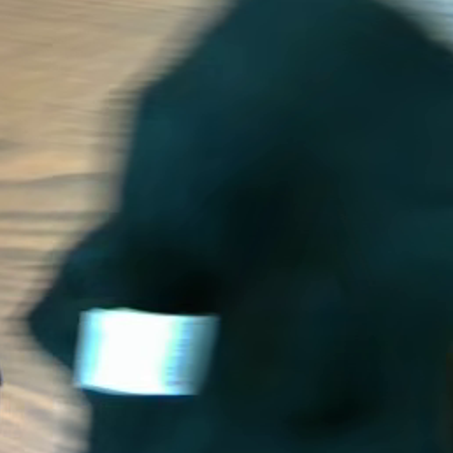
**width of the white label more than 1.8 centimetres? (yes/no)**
Yes.

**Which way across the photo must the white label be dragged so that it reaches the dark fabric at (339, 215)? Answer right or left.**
Right.

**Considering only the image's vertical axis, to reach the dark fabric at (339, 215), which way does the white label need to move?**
Up.

